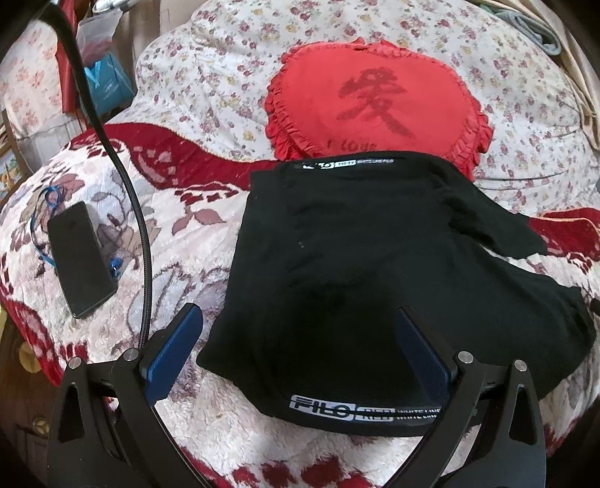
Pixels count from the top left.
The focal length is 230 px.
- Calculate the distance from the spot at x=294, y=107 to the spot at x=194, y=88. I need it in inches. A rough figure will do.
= 13
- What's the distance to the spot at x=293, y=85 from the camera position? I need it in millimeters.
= 325
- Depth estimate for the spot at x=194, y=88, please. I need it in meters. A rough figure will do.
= 0.44
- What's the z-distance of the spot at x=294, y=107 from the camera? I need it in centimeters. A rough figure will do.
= 33
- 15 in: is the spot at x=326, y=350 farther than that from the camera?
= No.
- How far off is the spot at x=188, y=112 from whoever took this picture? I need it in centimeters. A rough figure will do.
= 46
